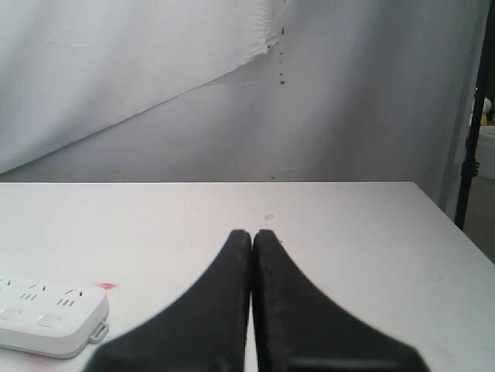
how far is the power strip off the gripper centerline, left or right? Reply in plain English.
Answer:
Probably 185mm left.
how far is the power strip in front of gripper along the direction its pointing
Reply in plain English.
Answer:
193mm ahead.
